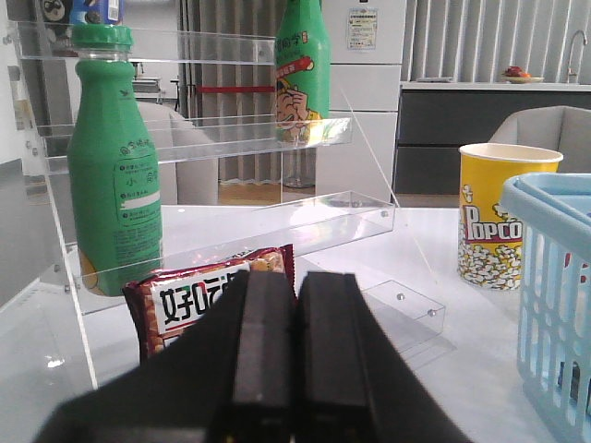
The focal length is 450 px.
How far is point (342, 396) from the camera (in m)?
0.070
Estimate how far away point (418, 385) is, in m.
0.075
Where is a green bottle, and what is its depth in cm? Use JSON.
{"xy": [112, 151], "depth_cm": 33.5}
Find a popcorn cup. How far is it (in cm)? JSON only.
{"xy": [489, 249], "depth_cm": 58.5}
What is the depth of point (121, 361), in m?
0.449
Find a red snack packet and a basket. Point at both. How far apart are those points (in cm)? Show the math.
Red snack packet: pixel (167, 302), depth ≈ 33.3 cm
Basket: pixel (550, 203), depth ≈ 32.7 cm
Gap in the image plane ≈ 28.6 cm
Depth gap = 33.3 - 32.7 = 0.6 cm
Straight-line distance = √(gap in the image plane² + depth gap²) = √(28.6² + 0.6²) = 28.6 cm
